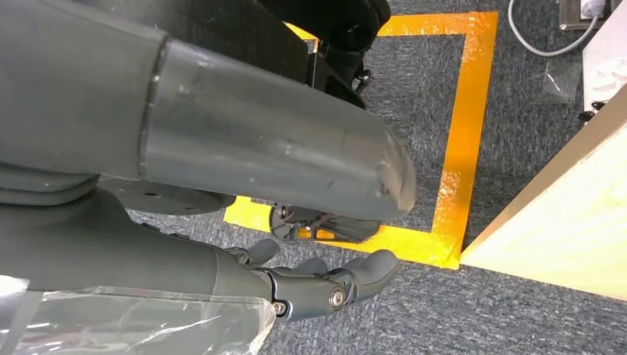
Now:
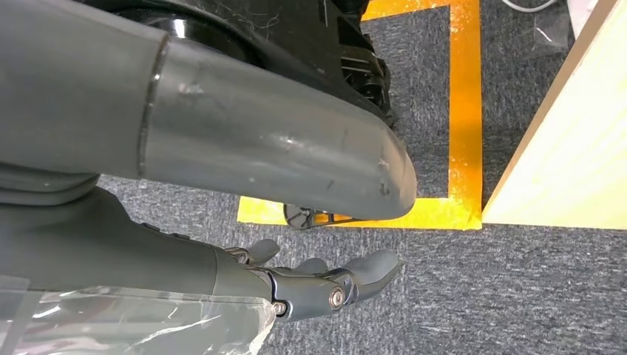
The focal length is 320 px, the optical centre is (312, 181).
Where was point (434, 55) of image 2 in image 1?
[441, 85]
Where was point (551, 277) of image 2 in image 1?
[516, 329]
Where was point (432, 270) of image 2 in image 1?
[404, 301]
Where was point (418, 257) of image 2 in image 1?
[393, 286]
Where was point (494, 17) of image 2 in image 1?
[507, 55]
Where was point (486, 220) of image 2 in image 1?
[464, 261]
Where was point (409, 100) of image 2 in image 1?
[409, 126]
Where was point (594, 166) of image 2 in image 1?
[560, 254]
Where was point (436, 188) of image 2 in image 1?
[421, 221]
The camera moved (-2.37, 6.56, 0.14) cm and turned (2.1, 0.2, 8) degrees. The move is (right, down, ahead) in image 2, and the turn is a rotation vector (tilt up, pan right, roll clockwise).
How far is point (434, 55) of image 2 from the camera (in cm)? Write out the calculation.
Match in image 1: (441, 85)
Lens distortion: small
With the camera's turn undone = (441, 85) rotated by (-2.1, -0.2, -8) degrees = (425, 81)
Parallax in y = 81 − 55 = 26 px
Pixels from centre = 81 − 181 = -100 px
Depth = (focal length × move down − pixels from centre × move ahead) / parallax = (320 × 6.56 − (-100) × 0.14) / 26 = (2099.2 − (-14)) / 26 = 2113.2 / 26 = 81.3 cm
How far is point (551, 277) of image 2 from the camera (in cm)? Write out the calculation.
Match in image 1: (516, 329)
Lens distortion: small
With the camera's turn undone = (516, 329) rotated by (-2.1, -0.2, -8) degrees = (537, 313)
Parallax in y = 313 − 277 = 36 px
Pixels from centre = 313 − 181 = 132 px
Depth = (focal length × move down − pixels from centre × move ahead) / parallax = (320 × 6.56 − 132 × 0.14) / 36 = (2099.2 − 18.48) / 36 = 2080.72 / 36 = 57.8 cm
